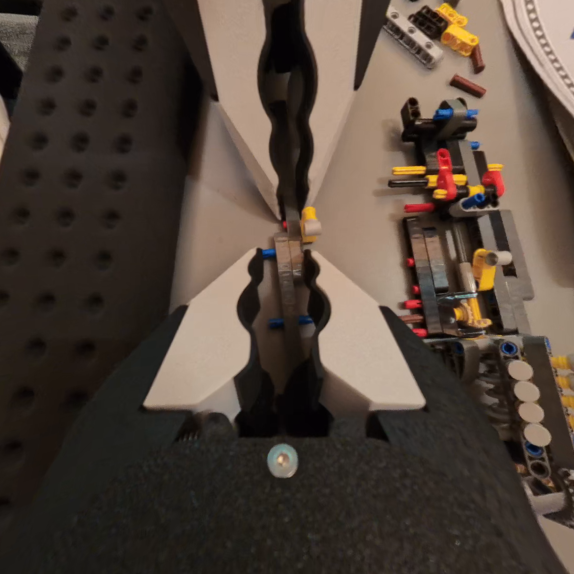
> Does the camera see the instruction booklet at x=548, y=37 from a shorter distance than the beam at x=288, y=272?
No
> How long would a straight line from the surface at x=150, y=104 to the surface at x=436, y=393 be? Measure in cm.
18.9 centimetres
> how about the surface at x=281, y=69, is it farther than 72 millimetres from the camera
Yes
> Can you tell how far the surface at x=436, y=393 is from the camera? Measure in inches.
2.6 inches
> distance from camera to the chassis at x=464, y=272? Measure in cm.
14.5 centimetres
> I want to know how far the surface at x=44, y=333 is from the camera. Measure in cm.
12.4 centimetres
